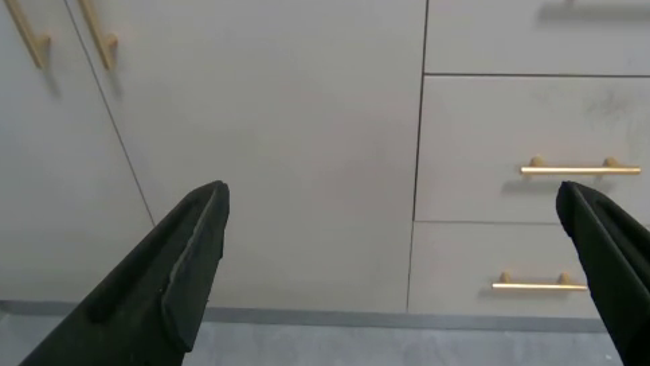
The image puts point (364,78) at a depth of 49 cm.
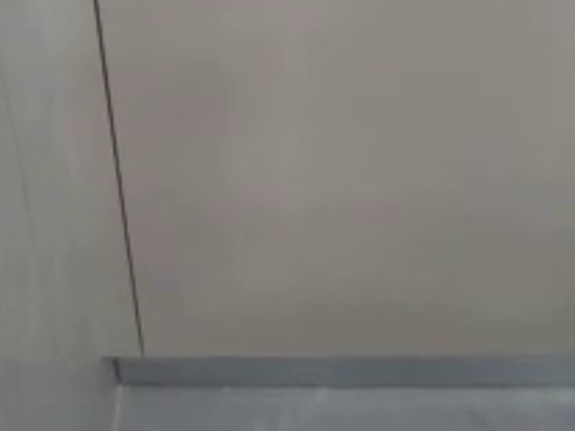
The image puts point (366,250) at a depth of 69 cm.
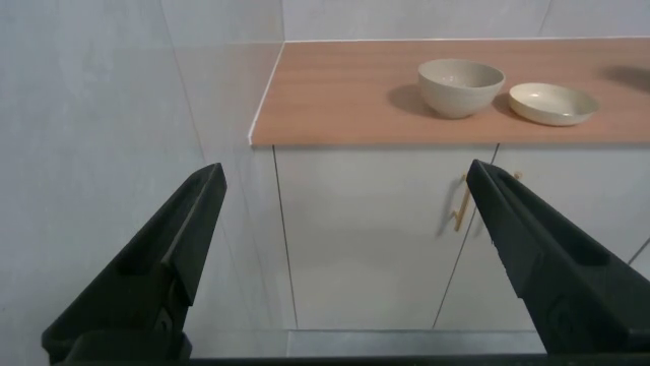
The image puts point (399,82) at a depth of 73 cm.
